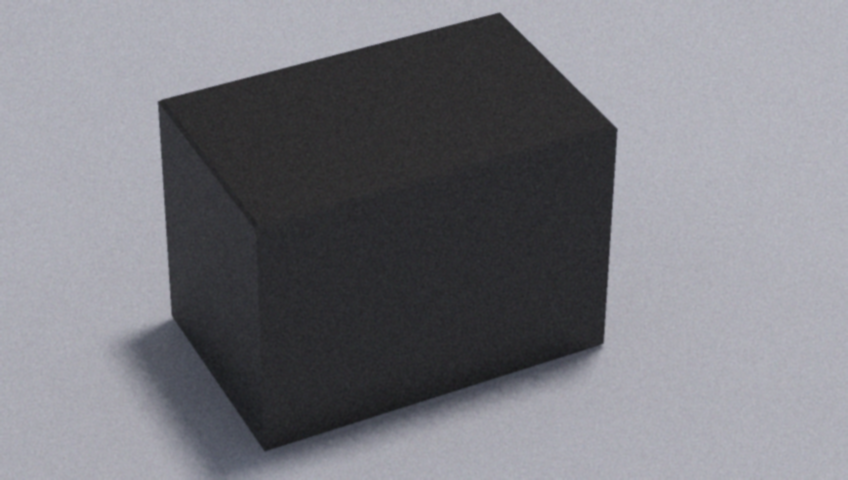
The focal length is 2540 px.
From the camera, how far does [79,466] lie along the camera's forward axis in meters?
0.502

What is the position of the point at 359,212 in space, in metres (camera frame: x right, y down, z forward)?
(-0.012, -0.005, 0.482)

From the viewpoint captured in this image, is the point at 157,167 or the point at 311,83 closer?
the point at 311,83

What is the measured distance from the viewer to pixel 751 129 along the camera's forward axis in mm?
601

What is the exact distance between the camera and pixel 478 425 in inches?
20.20

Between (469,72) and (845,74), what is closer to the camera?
(469,72)

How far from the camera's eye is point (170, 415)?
0.515 metres

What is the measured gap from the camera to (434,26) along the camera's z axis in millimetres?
637

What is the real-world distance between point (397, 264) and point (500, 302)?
29 millimetres

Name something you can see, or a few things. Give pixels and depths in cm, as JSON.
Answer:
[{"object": "box", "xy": [386, 225], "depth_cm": 48.7}]

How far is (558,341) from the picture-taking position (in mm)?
527

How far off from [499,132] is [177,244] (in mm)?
73

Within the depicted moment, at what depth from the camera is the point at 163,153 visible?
51.4cm

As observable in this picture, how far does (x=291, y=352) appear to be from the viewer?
0.494 m

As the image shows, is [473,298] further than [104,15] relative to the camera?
No

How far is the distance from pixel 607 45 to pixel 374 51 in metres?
0.122

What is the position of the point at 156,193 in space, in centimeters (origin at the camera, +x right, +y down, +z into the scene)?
(-6.1, -1.1, 57.8)

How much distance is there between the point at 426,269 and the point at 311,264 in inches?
1.04
